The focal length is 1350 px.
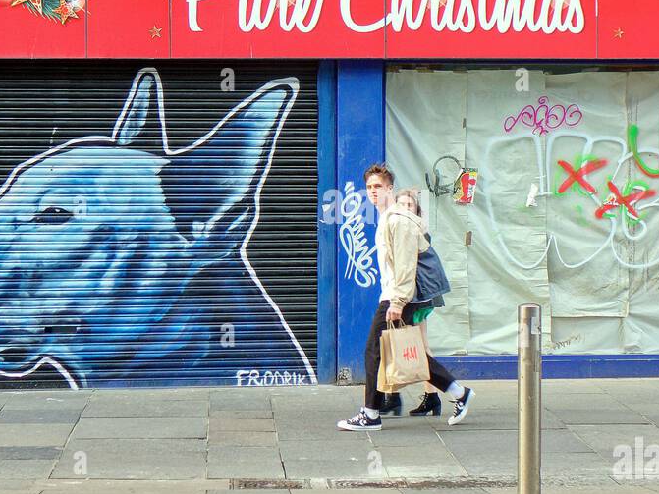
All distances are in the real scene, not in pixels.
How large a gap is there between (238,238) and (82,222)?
4.54 feet

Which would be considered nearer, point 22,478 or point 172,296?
point 22,478

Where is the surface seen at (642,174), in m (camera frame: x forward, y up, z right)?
(12.64, 0.68, 2.94)

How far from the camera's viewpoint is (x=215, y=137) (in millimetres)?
12236

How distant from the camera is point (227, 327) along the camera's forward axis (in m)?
12.2

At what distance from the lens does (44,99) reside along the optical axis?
12102 mm

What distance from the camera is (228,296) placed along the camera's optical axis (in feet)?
40.2

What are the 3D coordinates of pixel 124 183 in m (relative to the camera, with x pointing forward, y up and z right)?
(12.18, 0.57, -1.83)

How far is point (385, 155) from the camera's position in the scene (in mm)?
12393

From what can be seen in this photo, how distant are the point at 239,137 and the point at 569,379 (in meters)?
3.77

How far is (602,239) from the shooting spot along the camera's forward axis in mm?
12646

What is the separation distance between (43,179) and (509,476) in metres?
5.46

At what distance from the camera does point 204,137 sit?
12.2 metres

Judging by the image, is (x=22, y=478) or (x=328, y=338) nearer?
(x=22, y=478)

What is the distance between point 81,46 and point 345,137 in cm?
245

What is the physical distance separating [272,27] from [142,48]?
1149mm

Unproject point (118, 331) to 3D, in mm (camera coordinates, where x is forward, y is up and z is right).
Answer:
(12170, -755, -1886)

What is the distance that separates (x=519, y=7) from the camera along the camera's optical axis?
12.1 m

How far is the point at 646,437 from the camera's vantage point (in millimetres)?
9972

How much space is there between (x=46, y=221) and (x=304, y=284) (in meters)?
2.37
